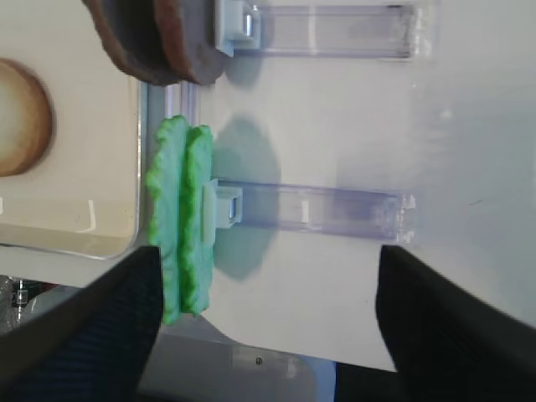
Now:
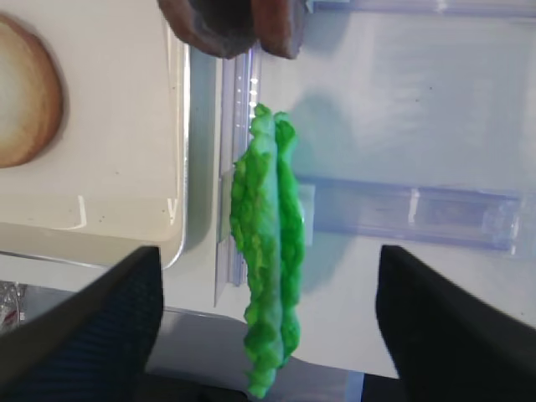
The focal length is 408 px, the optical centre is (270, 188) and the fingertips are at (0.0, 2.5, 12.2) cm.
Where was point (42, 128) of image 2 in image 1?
[33, 144]
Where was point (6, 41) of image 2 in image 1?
[11, 80]
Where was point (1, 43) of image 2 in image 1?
[6, 81]
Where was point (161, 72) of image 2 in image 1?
[124, 103]
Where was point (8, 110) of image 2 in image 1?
[8, 131]
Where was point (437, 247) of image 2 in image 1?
[343, 238]
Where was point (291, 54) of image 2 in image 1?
[199, 81]
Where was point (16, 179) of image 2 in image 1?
[12, 187]
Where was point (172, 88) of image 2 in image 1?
[133, 114]
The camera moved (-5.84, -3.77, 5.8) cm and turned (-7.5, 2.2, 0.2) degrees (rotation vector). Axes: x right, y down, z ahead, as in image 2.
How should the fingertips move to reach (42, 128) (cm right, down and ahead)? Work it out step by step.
Match in image 1: (33, 144)
Lens distortion: small
Without the rotation = (33, 144) rotated by (7.5, -2.2, -0.2) degrees = (5, 88)
Disparity in y = 88 − 128 = -40 px
Pixels from centre = 88 − 188 = -100 px
Depth = (focal length × move down − pixels from centre × move ahead) ÷ disparity = (408 × (-3.77) − (-100) × 5.8) ÷ (-40) = (-1538.16 − (-580)) ÷ (-40) = -958.16 ÷ (-40) = 24.0 cm
Right of the camera = (x − centre x) × depth ÷ focal length = (42 − 270) × 24.0 ÷ 408 = -13.4 cm
Down from the camera = (y − centre y) × depth ÷ focal length = (128 − 188) × 24.0 ÷ 408 = -3.5 cm
From the fingertips = (right, down, depth) − fingertips = (-13.4, -3.5, 24.0) − (0.0, 2.5, 12.2) = (-13.4, -6.0, 11.8) cm
Between the fingers? no
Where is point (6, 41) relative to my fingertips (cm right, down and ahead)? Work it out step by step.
Match in image 1: (11, 80)
Lens distortion: small, but the parallax is too slight for a reliable depth
Depth ≈ 23.5 cm
Right of the camera = (x − centre x) × depth ÷ focal length = (6 − 270) × 23.5 ÷ 408 = -15.2 cm
Down from the camera = (y − centre y) × depth ÷ focal length = (41 − 188) × 23.5 ÷ 408 = -8.5 cm
From the fingertips = (right, down, depth) − fingertips = (-15.2, -8.5, 23.5) − (0.0, 2.5, 12.2) = (-15.2, -11.0, 11.3) cm
Between the fingers? no
